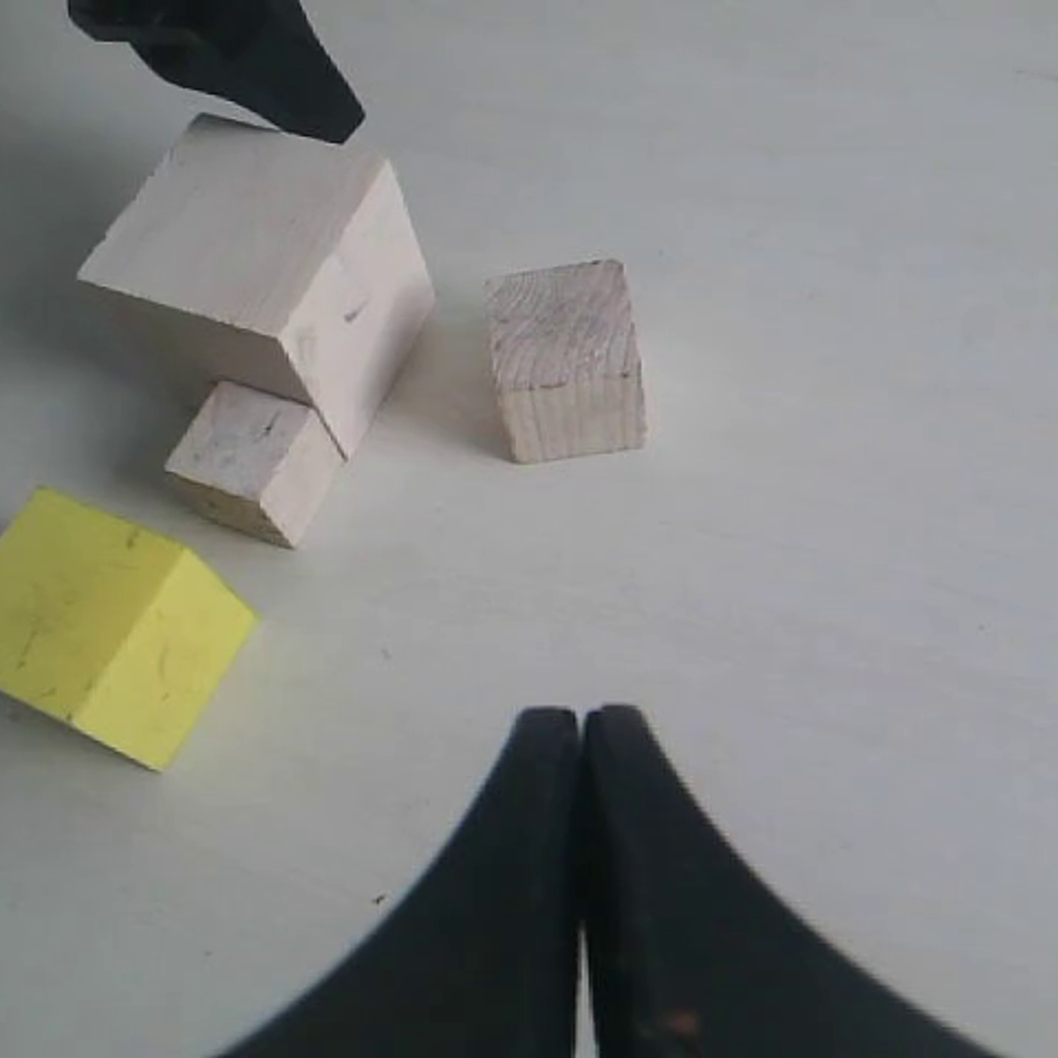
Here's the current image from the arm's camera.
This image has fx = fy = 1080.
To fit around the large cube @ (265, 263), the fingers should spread 11.0 cm.
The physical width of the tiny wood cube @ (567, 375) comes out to 4.7 cm.
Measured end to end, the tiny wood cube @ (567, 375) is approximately 6.7 cm.
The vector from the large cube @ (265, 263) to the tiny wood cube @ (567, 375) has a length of 10.5 cm.
